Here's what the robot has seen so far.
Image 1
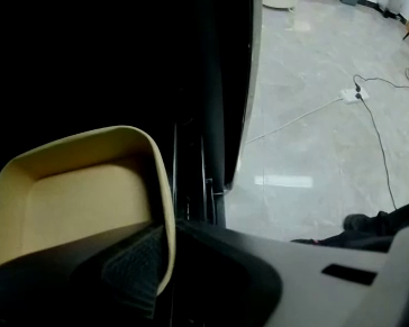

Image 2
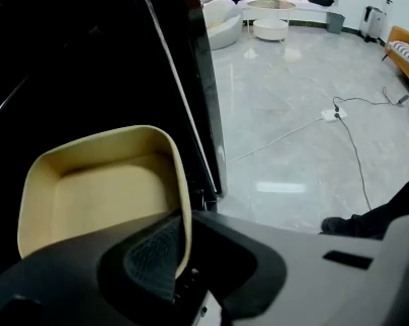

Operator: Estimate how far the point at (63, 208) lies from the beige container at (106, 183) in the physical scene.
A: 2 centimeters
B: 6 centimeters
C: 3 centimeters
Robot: B: 6 centimeters
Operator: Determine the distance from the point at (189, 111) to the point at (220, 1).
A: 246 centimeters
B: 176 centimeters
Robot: A: 246 centimeters
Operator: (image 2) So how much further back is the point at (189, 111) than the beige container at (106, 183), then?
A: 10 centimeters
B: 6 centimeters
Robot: A: 10 centimeters
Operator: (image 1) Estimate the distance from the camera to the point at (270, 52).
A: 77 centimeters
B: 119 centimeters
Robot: B: 119 centimeters
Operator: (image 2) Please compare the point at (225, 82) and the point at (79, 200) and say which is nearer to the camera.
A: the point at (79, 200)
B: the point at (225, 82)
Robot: A: the point at (79, 200)
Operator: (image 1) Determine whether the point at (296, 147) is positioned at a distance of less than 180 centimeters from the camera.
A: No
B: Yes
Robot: B: Yes
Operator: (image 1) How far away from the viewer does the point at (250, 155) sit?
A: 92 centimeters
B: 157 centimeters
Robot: A: 92 centimeters
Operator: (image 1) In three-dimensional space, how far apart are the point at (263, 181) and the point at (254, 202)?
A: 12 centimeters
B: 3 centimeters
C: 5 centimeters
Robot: A: 12 centimeters
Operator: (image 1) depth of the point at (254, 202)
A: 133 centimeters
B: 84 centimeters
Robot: B: 84 centimeters
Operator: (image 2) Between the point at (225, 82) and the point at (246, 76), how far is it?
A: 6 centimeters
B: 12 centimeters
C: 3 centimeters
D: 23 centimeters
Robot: D: 23 centimeters
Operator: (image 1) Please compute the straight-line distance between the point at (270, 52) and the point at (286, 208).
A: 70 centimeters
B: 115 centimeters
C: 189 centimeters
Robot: B: 115 centimeters
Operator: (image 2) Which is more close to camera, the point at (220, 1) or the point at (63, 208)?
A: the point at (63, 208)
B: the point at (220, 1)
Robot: A: the point at (63, 208)
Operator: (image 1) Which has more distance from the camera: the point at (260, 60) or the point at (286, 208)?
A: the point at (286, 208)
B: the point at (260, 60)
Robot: B: the point at (260, 60)
